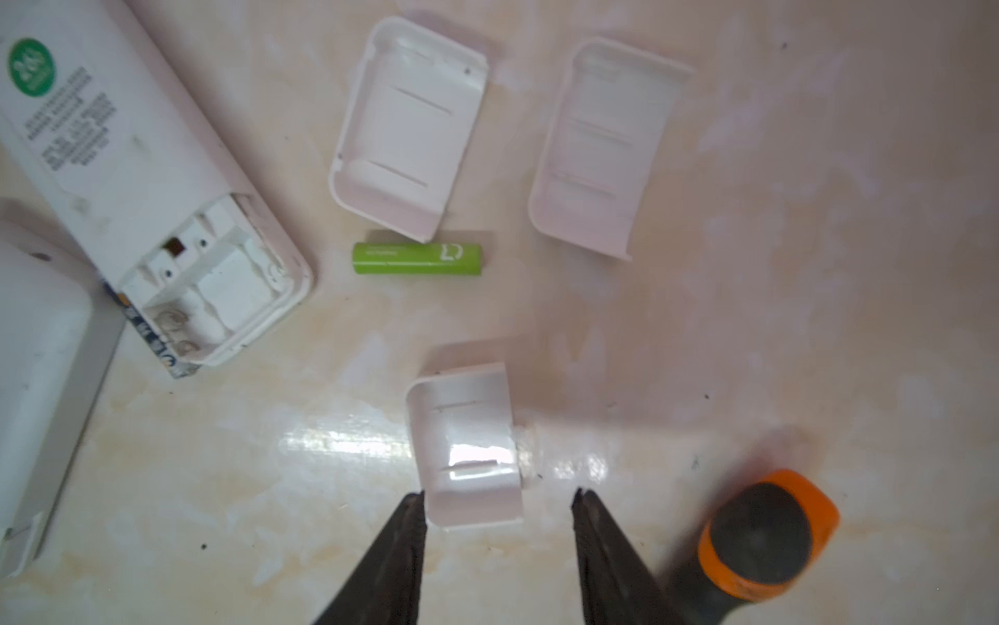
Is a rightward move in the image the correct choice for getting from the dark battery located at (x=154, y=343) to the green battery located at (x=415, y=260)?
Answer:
yes
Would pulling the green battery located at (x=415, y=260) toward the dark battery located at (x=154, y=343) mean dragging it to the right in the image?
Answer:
no
